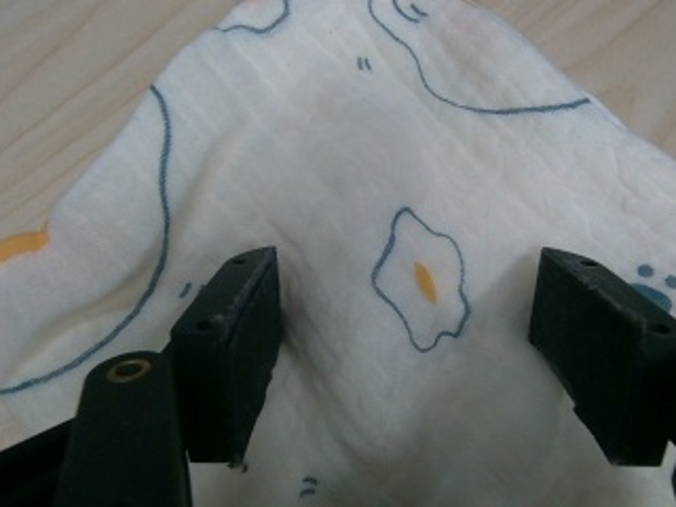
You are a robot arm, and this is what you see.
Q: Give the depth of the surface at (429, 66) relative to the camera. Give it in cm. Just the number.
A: 12
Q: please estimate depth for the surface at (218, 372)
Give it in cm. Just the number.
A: 6
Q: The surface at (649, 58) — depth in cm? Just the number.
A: 13
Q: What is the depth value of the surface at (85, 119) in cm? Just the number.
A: 13
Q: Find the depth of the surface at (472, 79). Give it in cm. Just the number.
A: 12
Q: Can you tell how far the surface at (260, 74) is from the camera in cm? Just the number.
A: 12
